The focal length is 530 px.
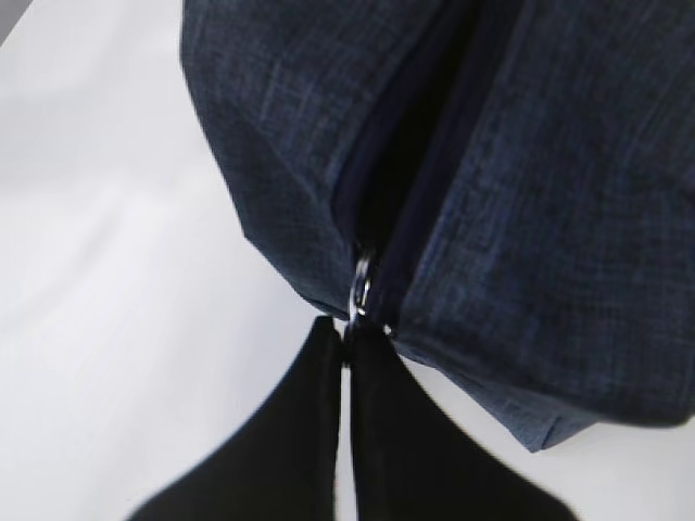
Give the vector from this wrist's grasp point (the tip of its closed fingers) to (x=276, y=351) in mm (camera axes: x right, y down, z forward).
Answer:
(-37, 32, 158)

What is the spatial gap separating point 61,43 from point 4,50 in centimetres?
8.5

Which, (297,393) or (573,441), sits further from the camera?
(573,441)

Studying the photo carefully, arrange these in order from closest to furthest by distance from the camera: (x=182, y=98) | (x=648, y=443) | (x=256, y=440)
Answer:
(x=256, y=440) → (x=648, y=443) → (x=182, y=98)

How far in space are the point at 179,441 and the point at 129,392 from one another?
4.8cm

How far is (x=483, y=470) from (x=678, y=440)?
6.93 inches

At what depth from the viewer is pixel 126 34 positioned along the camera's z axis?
441mm

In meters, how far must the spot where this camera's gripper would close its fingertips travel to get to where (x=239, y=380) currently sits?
0.178

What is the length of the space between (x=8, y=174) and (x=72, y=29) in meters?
0.145

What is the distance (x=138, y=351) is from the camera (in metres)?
0.317

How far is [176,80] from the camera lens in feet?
1.290

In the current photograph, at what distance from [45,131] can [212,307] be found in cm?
24.7

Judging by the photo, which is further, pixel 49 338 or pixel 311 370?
pixel 49 338

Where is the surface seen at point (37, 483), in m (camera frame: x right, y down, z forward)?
(-0.180, 0.140, 0.309)

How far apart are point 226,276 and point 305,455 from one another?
25.0 cm

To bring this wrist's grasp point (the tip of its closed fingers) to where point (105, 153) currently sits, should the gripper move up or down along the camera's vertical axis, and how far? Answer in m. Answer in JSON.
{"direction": "up", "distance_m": 0.090}

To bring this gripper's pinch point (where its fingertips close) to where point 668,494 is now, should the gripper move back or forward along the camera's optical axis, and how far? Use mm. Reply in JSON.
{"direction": "forward", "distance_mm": 72}

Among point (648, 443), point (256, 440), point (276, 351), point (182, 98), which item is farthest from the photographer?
point (182, 98)

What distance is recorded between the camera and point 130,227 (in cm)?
35.5

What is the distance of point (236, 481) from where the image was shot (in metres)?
0.062

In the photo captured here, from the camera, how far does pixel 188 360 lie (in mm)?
300

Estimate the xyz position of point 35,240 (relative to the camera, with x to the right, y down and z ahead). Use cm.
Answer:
(-22.7, 0.0, 38.8)

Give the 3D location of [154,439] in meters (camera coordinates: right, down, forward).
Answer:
(-0.106, 0.107, 0.291)

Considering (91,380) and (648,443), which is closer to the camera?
(648,443)

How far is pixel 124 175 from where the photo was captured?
37.7 cm

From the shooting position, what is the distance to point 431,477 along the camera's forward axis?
0.207 ft

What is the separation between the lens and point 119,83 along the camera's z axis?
1.377 feet
